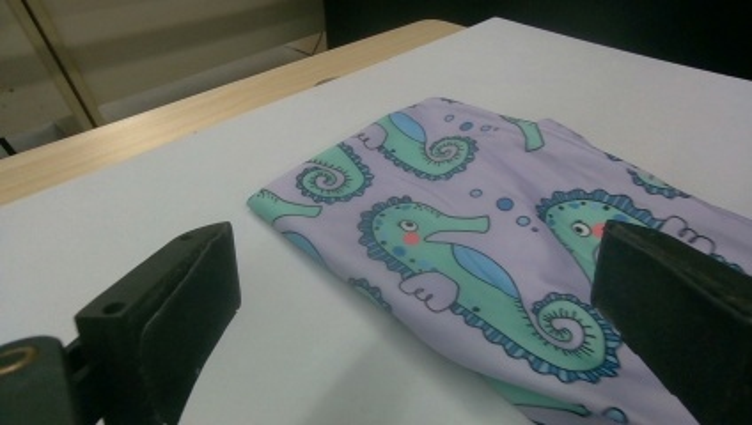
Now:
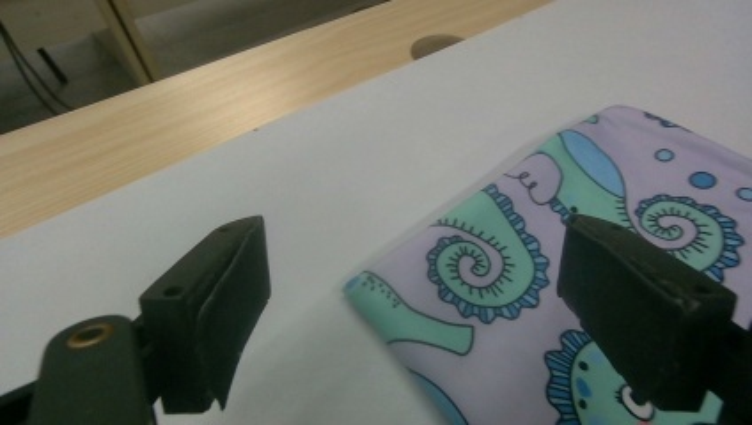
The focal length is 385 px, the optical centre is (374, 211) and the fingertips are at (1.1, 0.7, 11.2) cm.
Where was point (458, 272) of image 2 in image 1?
[315, 183]
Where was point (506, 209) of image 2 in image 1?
[348, 153]
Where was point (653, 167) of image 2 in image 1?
[442, 125]
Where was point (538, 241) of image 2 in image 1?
[368, 167]
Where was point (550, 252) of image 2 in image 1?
[375, 172]
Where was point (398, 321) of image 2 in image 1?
[278, 209]
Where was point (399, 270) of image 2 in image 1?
[280, 185]
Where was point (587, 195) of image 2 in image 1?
[402, 143]
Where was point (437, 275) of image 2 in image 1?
[301, 185]
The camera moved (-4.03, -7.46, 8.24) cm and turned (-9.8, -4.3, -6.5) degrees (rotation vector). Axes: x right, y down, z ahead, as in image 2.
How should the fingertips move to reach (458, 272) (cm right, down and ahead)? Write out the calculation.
Match in image 1: (315, 183)
Lens distortion: small
Without the rotation = (315, 183) rotated by (9.8, 4.3, 6.5) degrees = (350, 111)
Parallax in y = 111 - 272 = -161 px
Pixels from centre = 111 - 211 = -100 px
Depth = (focal length * move down - pixels from centre * move ahead) / parallax = (385 * (-7.46) - (-100) * 8.24) / (-161) = (-2872.1 - (-824)) / (-161) = -2048.1 / (-161) = 12.7 cm
Right of the camera = (x - centre x) * depth / focal length = (458 - 374) * 12.7 / 385 = 2.8 cm
Down from the camera = (y - centre y) * depth / focal length = (272 - 211) * 12.7 / 385 = 2.0 cm
Offset = (right, down, depth) - fingertips = (2.8, 2.0, 12.7) - (1.1, 0.7, 11.2) = (1.7, 1.3, 1.5) cm
Would closing now pinch that exact spot? maybe
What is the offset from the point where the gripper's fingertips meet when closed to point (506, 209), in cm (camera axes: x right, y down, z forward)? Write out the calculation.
Match in image 1: (348, 153)
Lens distortion: small
Without the rotation = (348, 153) rotated by (9.8, 4.3, 6.5) degrees = (387, 82)
Parallax in y = 82 - 209 = -127 px
Pixels from centre = 82 - 211 = -129 px
Depth = (focal length * move down - pixels from centre * move ahead) / parallax = (385 * (-7.46) - (-129) * 8.24) / (-127) = (-2872.1 - (-1062.96)) / (-127) = -1809.14 / (-127) = 14.2 cm
Right of the camera = (x - centre x) * depth / focal length = (506 - 374) * 14.2 / 385 = 4.9 cm
Down from the camera = (y - centre y) * depth / focal length = (209 - 211) * 14.2 / 385 = -0.1 cm
Offset = (right, down, depth) - fingertips = (4.9, -0.1, 14.2) - (1.1, 0.7, 11.2) = (3.8, -0.8, 3.0) cm
Would closing now pinch that exact spot? no
